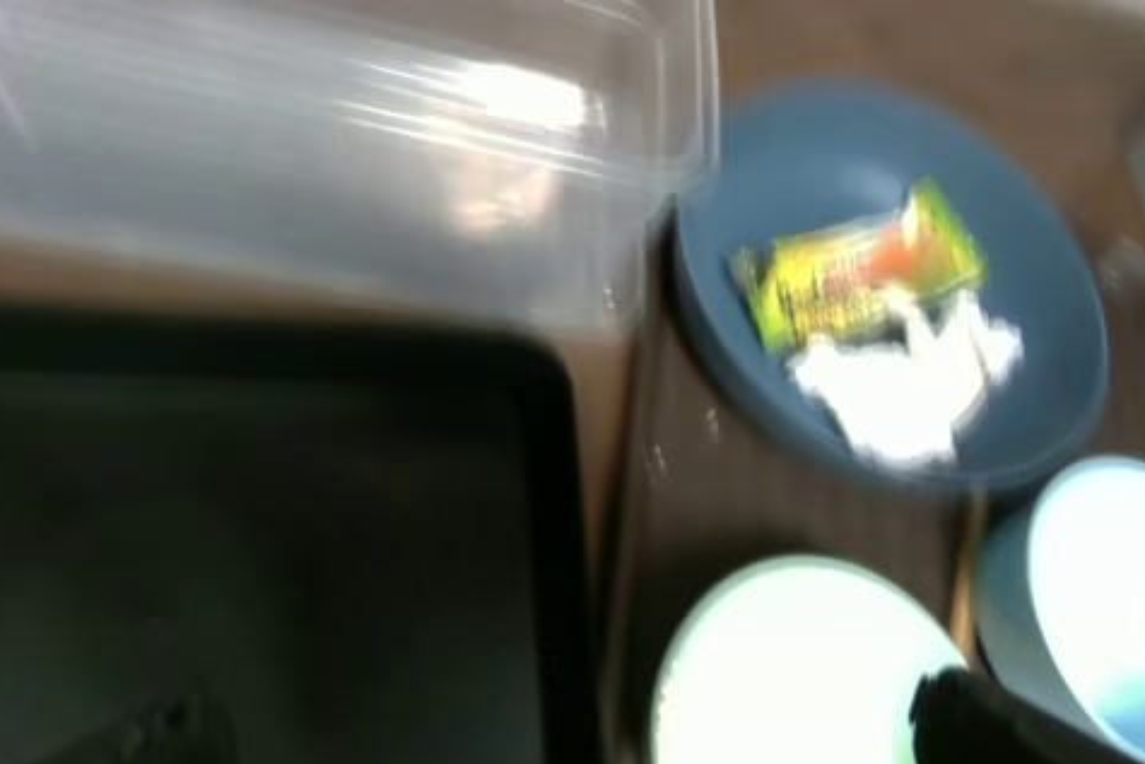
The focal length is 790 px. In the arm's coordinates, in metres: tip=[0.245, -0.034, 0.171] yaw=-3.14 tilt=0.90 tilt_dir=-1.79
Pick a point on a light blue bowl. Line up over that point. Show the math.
Light blue bowl: pixel (1134, 627)
Spot straight below the gripper: (418, 752)
Error right in the picture ≈ 0.299 m
Error up in the picture ≈ 0.055 m
Picture right, in the arm's axes = (cos(yaw), sin(yaw)) = (cos(-3.14), sin(-3.14)) = (-1.000, -0.002)
Picture up, in the arm's axes = (-sin(yaw), cos(yaw)) = (0.002, -1.000)
Move = error right × picture right + error up × picture up = 0.299 × (-1.000, -0.002) + 0.055 × (0.002, -1.000) = (-0.299, -0.056) m
Goal = tip + move = (0.245, -0.034) + (-0.299, -0.056) = (-0.054, -0.090) m
Length of the move = √((-0.299)² + (-0.056)²) = 0.304 m
Already lined up (within 0.02 m)? 0.304 ≥ 0.02, so no
